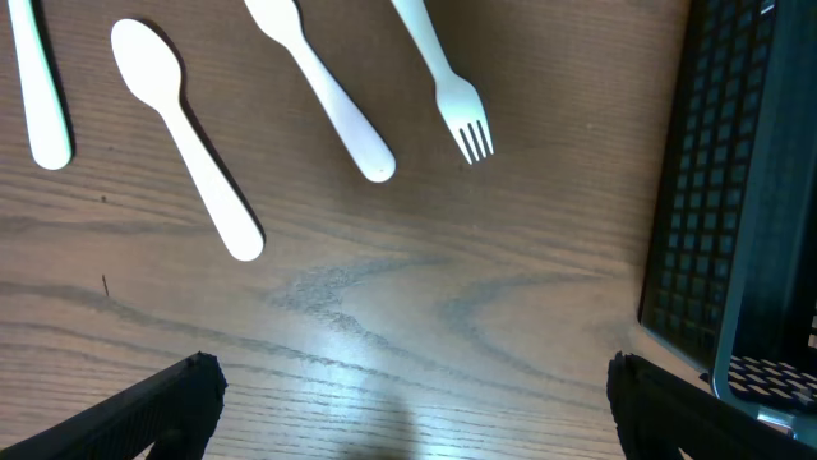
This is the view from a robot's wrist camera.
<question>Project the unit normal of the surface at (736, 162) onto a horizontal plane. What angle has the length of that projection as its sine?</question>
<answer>around 81°</answer>
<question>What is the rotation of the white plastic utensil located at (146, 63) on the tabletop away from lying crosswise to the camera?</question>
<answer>around 65°</answer>
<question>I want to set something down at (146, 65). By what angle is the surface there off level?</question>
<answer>around 0°</answer>
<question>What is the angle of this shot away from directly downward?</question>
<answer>around 3°</answer>
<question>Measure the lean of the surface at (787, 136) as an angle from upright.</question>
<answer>around 89°</answer>
